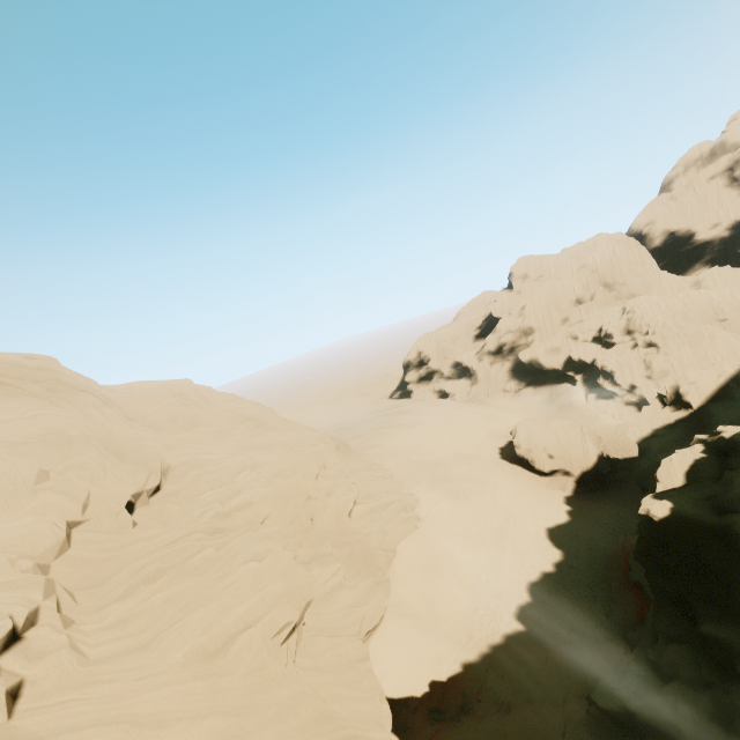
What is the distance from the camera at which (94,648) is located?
1052cm

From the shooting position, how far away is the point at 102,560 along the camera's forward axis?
574 inches

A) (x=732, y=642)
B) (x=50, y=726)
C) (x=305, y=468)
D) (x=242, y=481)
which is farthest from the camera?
(x=305, y=468)

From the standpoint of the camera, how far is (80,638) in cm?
1051

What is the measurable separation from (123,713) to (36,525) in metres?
8.11

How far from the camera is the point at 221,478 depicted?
2261 cm

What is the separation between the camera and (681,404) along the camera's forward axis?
31344 millimetres

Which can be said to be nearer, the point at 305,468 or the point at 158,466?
the point at 158,466

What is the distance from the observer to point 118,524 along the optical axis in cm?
1622

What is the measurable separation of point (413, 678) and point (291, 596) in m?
11.2

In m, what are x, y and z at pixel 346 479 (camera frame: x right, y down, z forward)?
(-2.02, 9.30, 31.50)

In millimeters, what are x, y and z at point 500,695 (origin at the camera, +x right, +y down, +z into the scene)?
(6757, 16906, 19219)

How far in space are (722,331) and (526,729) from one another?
182 feet

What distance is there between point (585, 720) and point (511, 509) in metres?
19.5

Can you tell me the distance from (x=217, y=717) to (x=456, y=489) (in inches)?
1291

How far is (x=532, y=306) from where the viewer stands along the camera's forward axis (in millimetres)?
77562

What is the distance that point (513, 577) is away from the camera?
93.2ft

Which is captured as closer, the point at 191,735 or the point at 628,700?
the point at 191,735

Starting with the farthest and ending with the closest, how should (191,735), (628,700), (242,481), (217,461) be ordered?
(217,461) → (242,481) → (628,700) → (191,735)

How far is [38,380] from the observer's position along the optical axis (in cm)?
2031

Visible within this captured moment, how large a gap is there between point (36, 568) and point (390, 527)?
2270cm

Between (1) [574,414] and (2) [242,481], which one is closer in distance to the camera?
(2) [242,481]

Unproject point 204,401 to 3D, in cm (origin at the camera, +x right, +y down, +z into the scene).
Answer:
(-1443, 277, 3219)
